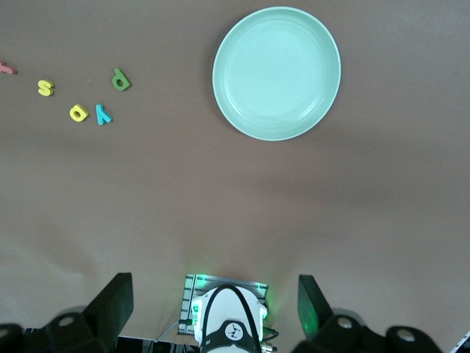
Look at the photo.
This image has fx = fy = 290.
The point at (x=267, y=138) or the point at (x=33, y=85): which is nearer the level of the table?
the point at (x=33, y=85)
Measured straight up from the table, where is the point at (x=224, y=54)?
18 mm
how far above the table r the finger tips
365 mm
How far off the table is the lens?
483 mm
